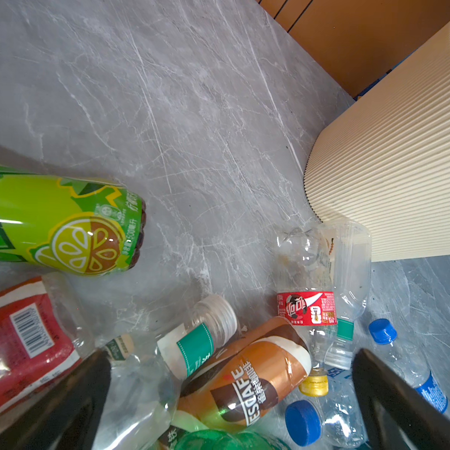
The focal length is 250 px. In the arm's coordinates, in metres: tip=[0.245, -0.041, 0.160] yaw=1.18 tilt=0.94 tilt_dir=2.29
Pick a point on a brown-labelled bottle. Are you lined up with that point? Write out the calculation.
Brown-labelled bottle: at (252, 378)
Spot straight below the gripper: (139, 340)
Error right in the image ~ 0.077 m
Error up in the image ~ -0.027 m
Image right, in the arm's axes = (cos(yaw), sin(yaw)) = (cos(1.18), sin(1.18)) = (0.381, 0.925)
Image up, in the arm's axes = (-sin(yaw), cos(yaw)) = (-0.925, 0.381)
Move = error right * image right + error up * image up = 0.077 * (0.381, 0.925) + (-0.027) * (-0.925, 0.381) = (0.054, 0.061) m
Target = tip + move = (0.245, -0.041) + (0.054, 0.061) = (0.299, 0.020) m
Distance to move = sqrt(0.054**2 + 0.061**2) = 0.081 m
Lined up (within 0.02 m)? 0.081 >= 0.02, so no
